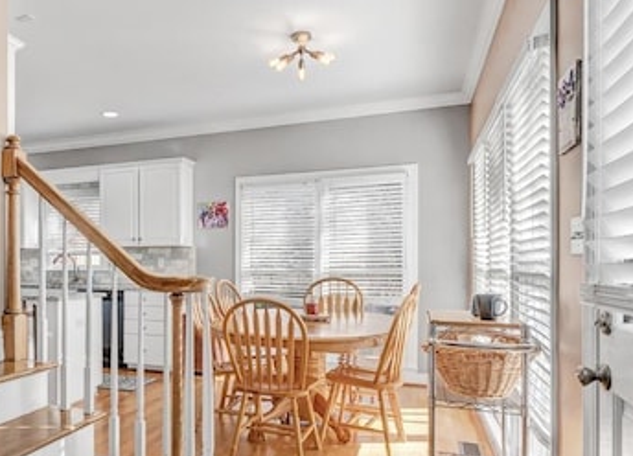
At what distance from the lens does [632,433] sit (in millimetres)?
1355

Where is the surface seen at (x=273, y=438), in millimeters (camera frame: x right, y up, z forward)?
(-282, -1326, 3421)

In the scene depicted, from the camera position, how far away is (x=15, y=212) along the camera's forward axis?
7.12ft

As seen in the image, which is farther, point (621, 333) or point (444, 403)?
point (444, 403)

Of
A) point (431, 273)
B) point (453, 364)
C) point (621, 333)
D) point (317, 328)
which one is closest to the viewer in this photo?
point (621, 333)

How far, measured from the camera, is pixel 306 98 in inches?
201

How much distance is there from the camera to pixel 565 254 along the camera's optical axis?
6.48 ft

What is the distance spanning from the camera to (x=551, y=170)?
6.88ft

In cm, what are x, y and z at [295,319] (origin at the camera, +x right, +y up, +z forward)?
(-12, -47, 282)

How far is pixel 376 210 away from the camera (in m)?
5.35

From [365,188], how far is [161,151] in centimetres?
228

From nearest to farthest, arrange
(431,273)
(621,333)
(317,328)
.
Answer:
1. (621,333)
2. (317,328)
3. (431,273)

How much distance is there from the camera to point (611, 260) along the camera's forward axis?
1463 millimetres

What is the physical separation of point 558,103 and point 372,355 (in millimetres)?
3680

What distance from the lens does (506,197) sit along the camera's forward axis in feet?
10.6

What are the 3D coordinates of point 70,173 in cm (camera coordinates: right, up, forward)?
(-281, 62, 603)

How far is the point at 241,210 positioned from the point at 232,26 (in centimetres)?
242

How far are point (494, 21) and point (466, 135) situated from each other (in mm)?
1778

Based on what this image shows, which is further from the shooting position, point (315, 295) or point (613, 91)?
point (315, 295)

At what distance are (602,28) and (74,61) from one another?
11.6ft

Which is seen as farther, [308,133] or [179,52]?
[308,133]

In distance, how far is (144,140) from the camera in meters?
6.01

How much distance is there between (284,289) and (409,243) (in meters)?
1.28
